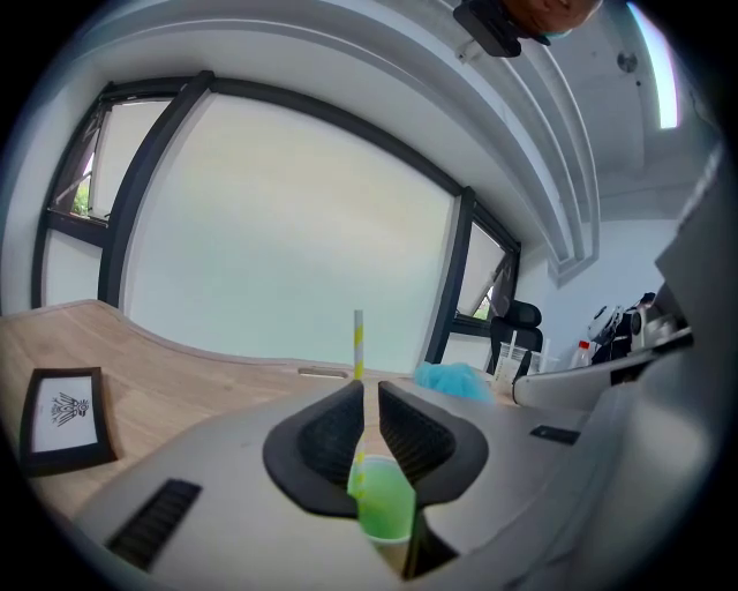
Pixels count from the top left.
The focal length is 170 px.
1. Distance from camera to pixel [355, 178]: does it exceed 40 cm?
yes
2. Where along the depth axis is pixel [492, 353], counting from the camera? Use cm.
76.9 cm
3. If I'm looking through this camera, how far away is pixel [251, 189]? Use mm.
550 mm
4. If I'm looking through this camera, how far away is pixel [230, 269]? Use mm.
554 mm
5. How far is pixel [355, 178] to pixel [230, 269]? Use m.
0.661 m
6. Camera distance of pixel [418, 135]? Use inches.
26.2 in
